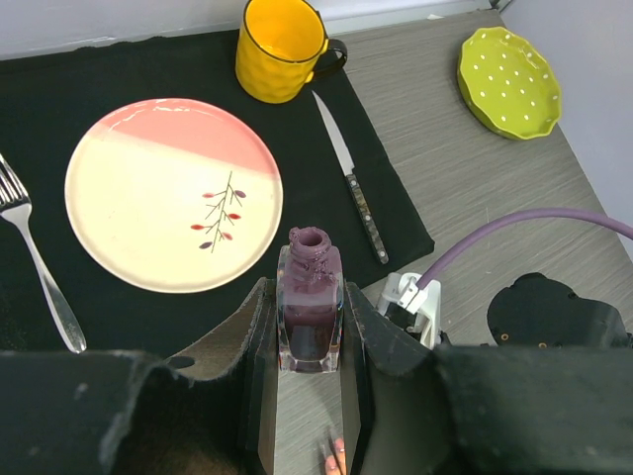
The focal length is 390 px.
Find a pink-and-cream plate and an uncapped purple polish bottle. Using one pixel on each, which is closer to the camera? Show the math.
Pink-and-cream plate: pixel (173, 193), depth ≈ 39.8 cm
Uncapped purple polish bottle: pixel (312, 308), depth ≈ 11.4 cm
Comparison: 11.4 < 39.8
Closer: uncapped purple polish bottle
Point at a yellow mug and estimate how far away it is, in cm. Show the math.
Position in the image: (281, 47)
Edges: (236, 51), (325, 51)
Size in the image = 325 - 236 = 89 px
Real size ≈ 9.6 cm
Distance = focal length · real size / size in the image = 390 · 9.6 / 89 = 42.1 cm
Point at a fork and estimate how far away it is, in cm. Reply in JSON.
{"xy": [41, 266], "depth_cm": 34.5}
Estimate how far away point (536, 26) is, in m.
0.660
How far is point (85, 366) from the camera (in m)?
0.032
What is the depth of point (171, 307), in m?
0.372
